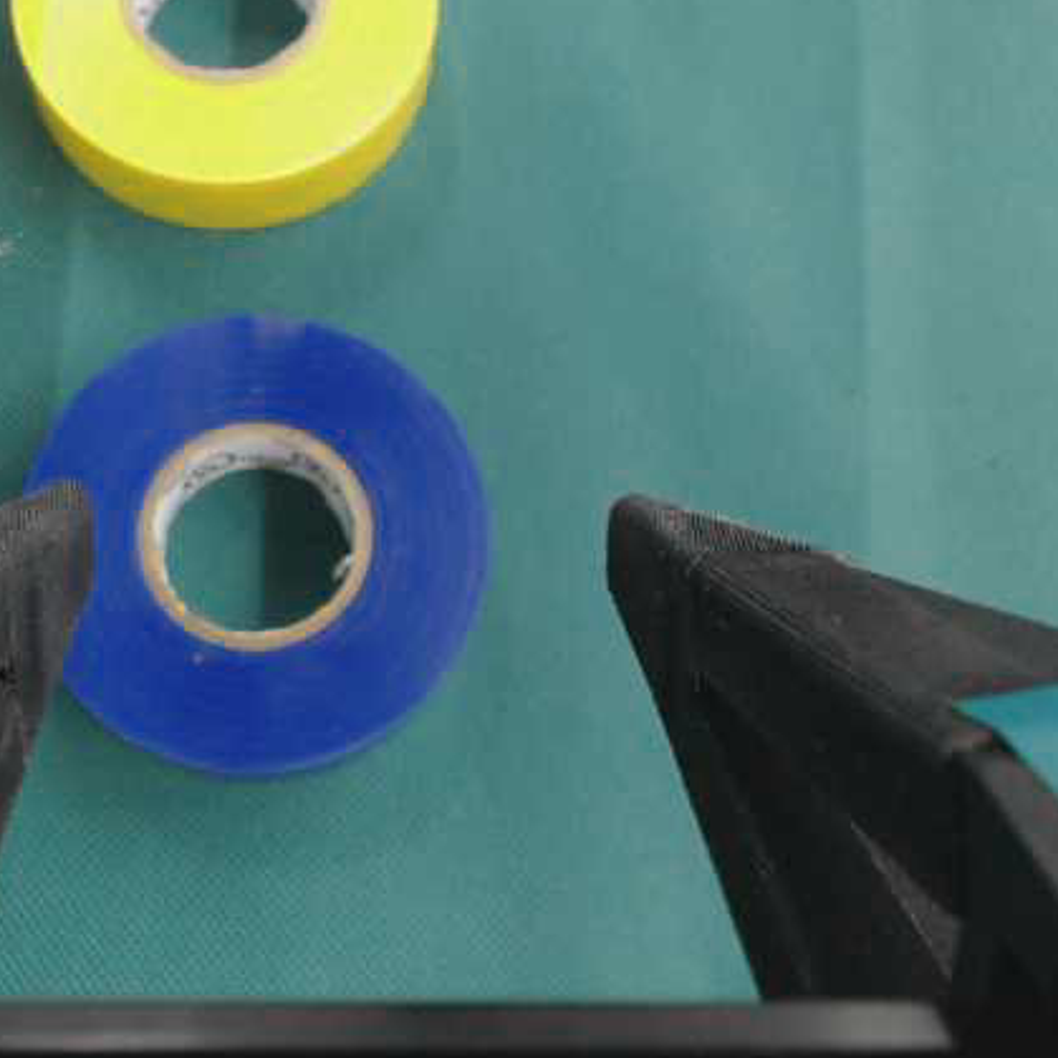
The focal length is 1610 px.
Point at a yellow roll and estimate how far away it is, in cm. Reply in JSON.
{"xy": [258, 147], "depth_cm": 27.1}
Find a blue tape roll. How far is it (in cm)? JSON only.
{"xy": [213, 400], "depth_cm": 26.0}
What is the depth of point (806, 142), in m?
0.296
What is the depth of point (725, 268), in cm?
28.8
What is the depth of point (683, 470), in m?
0.277
